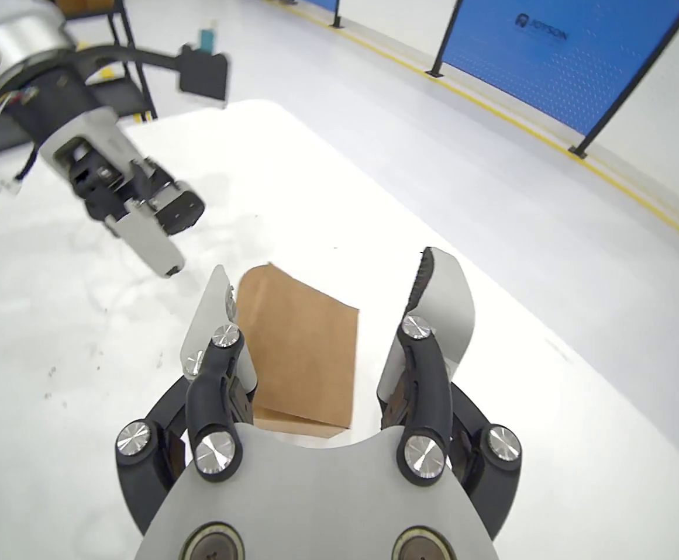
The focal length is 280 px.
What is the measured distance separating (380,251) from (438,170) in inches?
61.04

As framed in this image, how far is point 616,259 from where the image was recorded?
152.8 centimetres

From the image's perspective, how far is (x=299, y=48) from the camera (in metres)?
2.346

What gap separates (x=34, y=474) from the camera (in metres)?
0.187

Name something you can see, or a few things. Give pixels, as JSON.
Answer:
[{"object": "carton", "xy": [302, 348]}]

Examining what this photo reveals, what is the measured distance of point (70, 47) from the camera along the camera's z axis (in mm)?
156

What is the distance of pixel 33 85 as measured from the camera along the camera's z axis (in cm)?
14.5

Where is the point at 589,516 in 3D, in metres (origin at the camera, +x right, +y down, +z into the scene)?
(0.217, 0.206, 0.234)

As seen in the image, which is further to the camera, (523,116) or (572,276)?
(523,116)

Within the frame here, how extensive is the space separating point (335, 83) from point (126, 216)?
2415 millimetres

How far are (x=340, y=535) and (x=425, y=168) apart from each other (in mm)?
1823

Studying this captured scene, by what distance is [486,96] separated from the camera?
8.048 ft

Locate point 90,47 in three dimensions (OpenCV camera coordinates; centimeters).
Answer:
(-16.7, -15.6, 16.2)

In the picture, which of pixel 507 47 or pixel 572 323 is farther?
pixel 507 47

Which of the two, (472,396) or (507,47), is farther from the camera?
(507,47)

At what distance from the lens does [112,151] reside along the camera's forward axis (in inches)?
6.71

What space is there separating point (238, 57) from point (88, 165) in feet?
8.604

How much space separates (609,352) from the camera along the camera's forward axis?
1.191 meters
